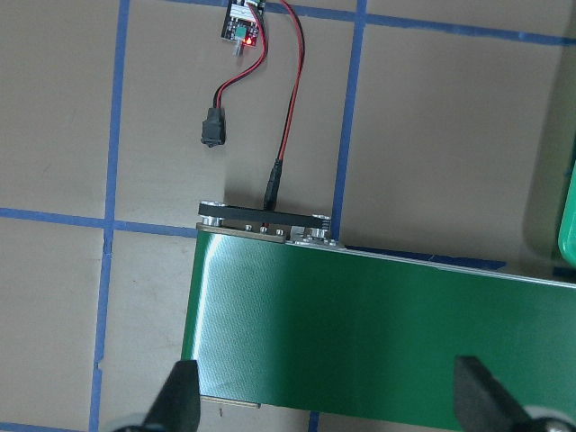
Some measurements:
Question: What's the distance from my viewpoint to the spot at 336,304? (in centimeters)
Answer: 37.2 centimeters

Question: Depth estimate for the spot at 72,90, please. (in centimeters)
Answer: 42.9 centimeters

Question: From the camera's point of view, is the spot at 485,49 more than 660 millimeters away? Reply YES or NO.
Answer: NO

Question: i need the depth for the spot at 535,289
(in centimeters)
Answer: 37.1 centimeters

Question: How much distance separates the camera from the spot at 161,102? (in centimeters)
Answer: 43.0 centimeters

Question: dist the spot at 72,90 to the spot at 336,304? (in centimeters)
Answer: 34.2 centimeters

